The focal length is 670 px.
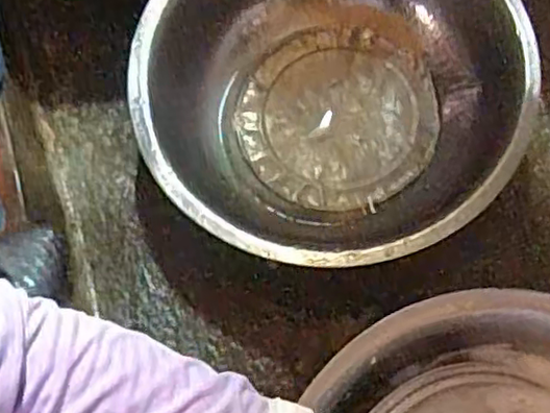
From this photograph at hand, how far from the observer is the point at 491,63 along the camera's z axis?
0.750m

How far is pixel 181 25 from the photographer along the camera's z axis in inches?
29.97

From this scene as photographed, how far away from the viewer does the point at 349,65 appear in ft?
2.769

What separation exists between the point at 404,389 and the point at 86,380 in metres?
0.355

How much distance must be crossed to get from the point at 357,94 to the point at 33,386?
551 mm

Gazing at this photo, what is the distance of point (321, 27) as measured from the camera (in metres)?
0.829

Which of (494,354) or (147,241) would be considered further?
(147,241)

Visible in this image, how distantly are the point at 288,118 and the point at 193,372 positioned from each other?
464 millimetres

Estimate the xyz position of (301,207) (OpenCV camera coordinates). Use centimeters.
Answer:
(3.2, 0.0, 77.7)

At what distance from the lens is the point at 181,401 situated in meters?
0.377

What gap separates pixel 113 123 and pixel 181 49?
0.131 m

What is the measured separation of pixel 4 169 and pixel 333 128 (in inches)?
13.85

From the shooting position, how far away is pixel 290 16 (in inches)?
32.31

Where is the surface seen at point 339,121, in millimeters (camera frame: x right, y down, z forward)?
(76, -101, 790)

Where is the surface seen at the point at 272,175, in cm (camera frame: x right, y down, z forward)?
(-0.2, -3.6, 78.2)

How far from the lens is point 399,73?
83.0 cm

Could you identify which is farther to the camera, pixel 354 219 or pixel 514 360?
pixel 354 219

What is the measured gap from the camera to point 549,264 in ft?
2.374

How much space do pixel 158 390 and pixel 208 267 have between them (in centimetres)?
39.8

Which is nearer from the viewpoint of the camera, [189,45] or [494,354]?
[494,354]

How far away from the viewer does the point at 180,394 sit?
37.9 cm
